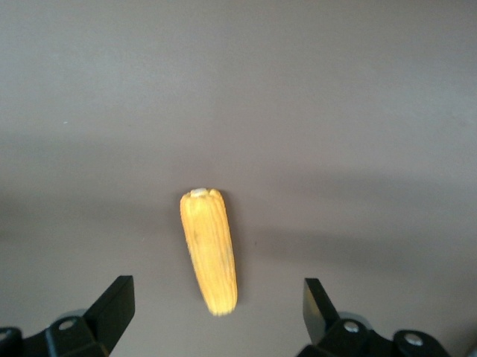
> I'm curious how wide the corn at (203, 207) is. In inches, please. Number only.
1.9
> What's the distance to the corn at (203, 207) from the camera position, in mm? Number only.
317
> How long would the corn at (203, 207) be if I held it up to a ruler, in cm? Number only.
15.9
